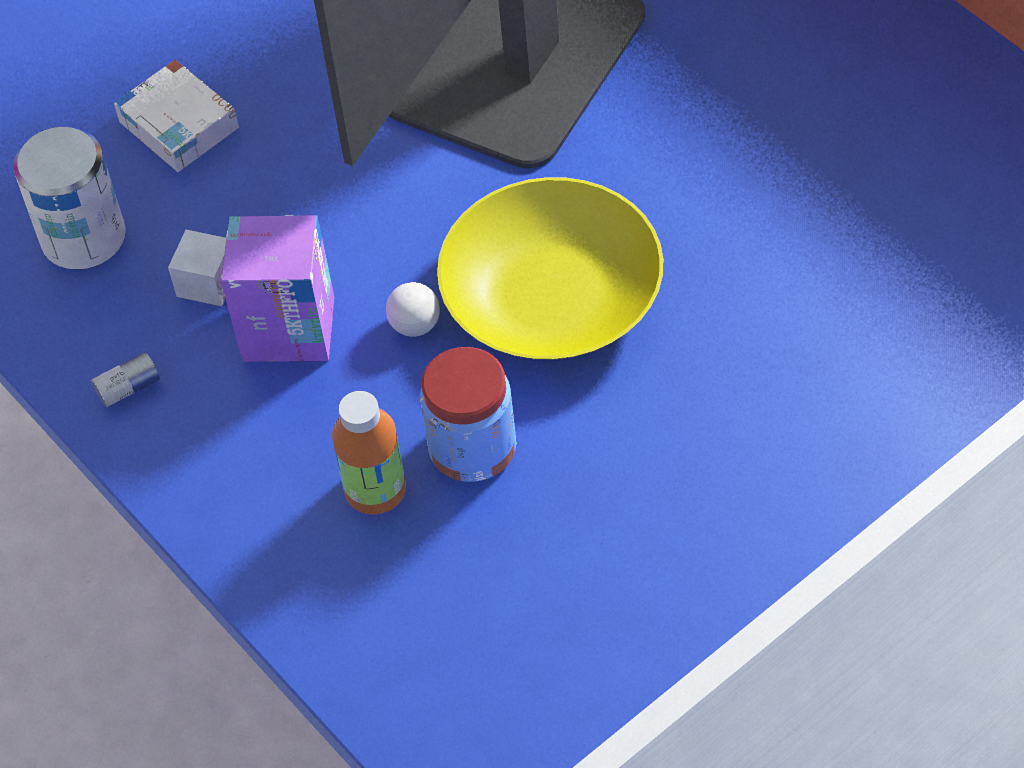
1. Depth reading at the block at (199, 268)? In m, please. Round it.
2.1 m
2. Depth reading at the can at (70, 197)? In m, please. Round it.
2.1 m
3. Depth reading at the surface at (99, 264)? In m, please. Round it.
2.1 m
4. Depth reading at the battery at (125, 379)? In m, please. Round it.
2.1 m
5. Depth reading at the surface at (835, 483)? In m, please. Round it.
2.0 m
